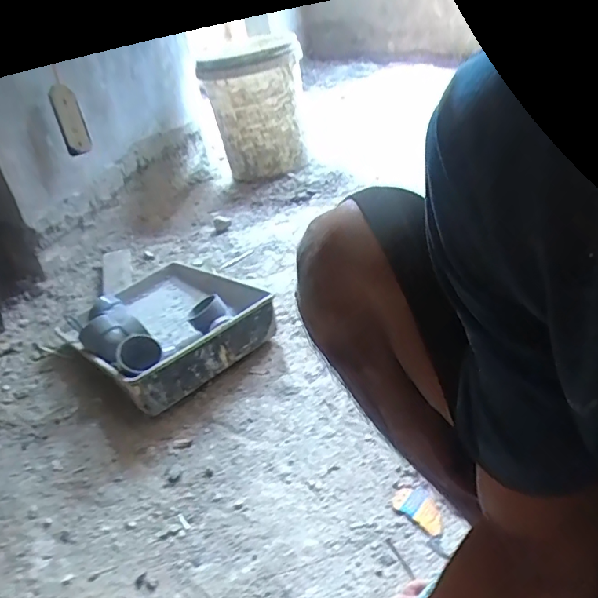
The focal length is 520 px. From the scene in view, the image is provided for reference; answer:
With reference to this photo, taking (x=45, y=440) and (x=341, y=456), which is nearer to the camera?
(x=341, y=456)

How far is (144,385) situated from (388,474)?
1.153 ft

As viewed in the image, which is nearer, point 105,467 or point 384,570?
point 384,570

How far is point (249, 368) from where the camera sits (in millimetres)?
845

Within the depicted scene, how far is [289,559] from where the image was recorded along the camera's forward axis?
1.890 ft

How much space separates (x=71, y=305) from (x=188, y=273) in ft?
0.821

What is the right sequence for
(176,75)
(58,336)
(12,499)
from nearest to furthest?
(12,499) → (58,336) → (176,75)

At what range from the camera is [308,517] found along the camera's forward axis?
2.039ft

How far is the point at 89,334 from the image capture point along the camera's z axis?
0.793 metres

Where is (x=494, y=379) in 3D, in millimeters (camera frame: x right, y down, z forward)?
(99, 41, 264)

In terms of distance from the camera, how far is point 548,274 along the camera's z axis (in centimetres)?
21.3

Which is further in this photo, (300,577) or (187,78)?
(187,78)

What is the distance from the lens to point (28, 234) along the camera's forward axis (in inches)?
45.44

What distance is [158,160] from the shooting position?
157.4 cm

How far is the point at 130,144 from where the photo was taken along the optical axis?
1.415 metres

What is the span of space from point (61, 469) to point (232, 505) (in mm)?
251

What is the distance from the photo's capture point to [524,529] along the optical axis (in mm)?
288

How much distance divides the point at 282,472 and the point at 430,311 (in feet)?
1.399

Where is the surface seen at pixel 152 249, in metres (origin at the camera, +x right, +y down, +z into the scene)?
(-0.360, -0.121, 1.280)

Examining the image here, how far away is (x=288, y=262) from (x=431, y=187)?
0.858 meters

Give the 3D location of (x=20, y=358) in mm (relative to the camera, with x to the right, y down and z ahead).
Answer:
(-508, 108, 950)

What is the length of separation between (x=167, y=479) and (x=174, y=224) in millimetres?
898

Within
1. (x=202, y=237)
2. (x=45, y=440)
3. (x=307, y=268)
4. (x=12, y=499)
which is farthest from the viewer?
(x=202, y=237)
